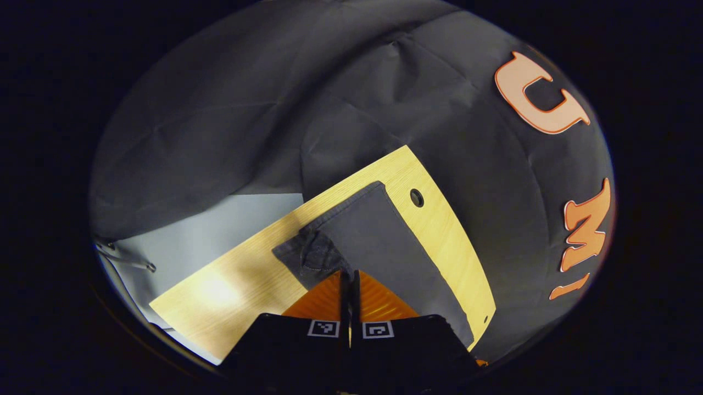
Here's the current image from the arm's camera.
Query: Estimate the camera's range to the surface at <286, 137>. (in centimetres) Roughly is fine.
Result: ~70 centimetres
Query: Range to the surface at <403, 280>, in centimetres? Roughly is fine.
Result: ~32 centimetres
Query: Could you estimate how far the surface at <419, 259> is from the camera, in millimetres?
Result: ~371 millimetres
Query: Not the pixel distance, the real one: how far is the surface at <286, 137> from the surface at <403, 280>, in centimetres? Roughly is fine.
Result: ~74 centimetres
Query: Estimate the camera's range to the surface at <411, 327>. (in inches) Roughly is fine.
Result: ~2 inches
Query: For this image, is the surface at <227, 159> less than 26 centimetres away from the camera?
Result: no
